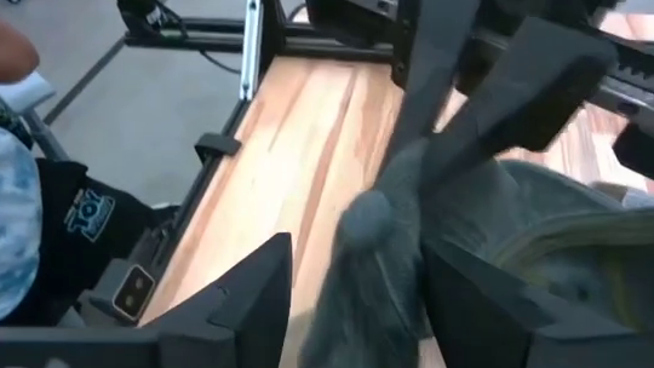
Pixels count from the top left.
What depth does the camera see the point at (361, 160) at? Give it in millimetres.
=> About 495 mm.
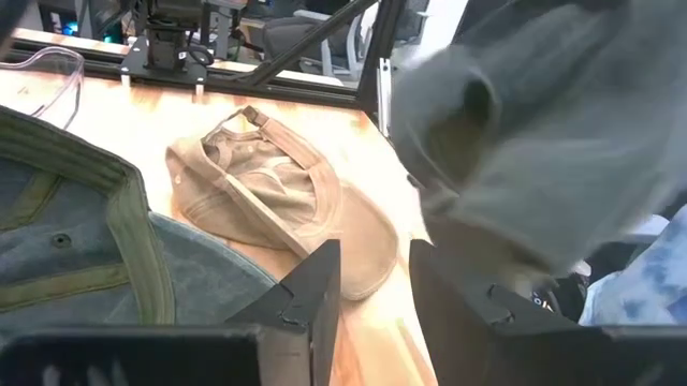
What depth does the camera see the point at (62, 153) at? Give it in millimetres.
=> About 212 mm.
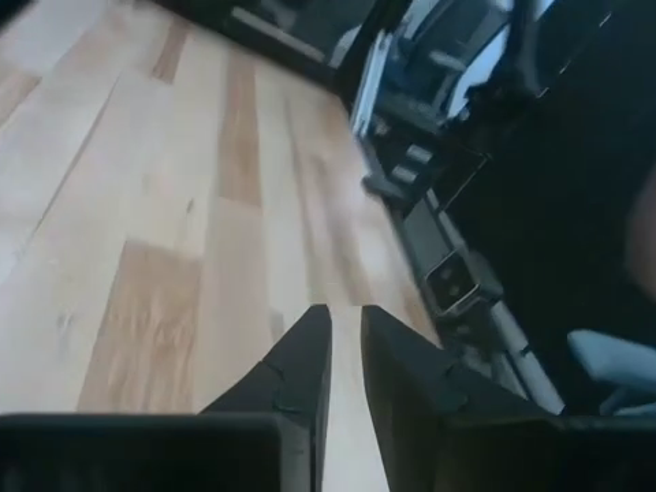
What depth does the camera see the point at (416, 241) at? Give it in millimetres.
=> About 436 mm.
